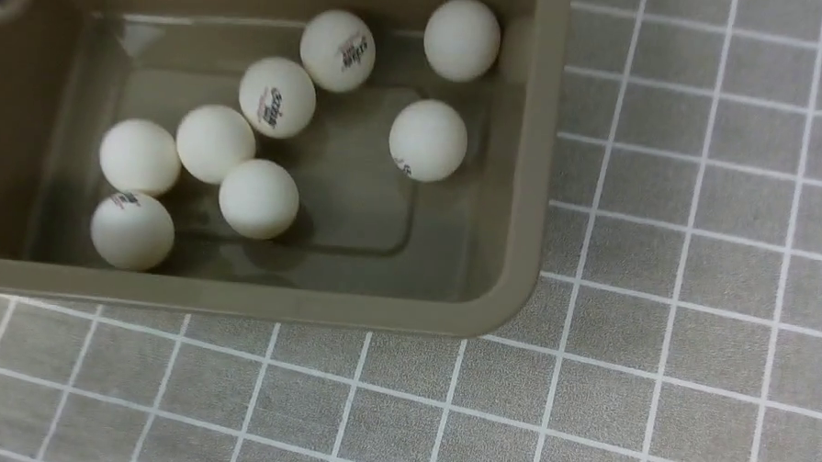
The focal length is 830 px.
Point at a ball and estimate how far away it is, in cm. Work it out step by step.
Pixel: (256, 193)
Edge pixels: (231, 171), (287, 228)
Span in the image = √((287 − 231)² + (228 − 171)²) = 80 px
Real span ≈ 4.0 cm
Depth = focal length × real span / span in the image = 830 × 4.0 / 80 = 41.5 cm
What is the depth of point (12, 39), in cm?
45.2
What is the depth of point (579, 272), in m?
0.425
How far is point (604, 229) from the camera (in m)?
0.430
